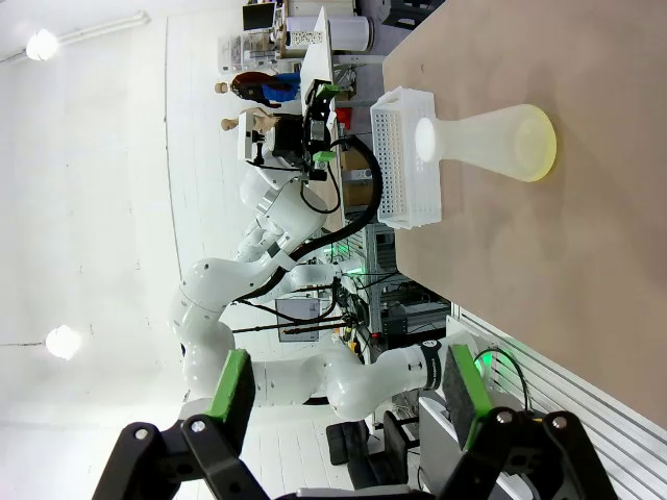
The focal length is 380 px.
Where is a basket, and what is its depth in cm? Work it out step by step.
Pixel: (411, 193)
Edge pixels: (401, 87), (410, 227)
Apparent size = √((410 − 401)² + (227 − 87)²) = 140 px
Physical size ≈ 27.7 cm
Distance = focal length × physical size ÷ apparent size = 380 × 27.7 ÷ 140 = 75.2 cm
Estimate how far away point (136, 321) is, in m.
4.428
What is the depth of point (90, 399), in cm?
380.0
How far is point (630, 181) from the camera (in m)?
0.299
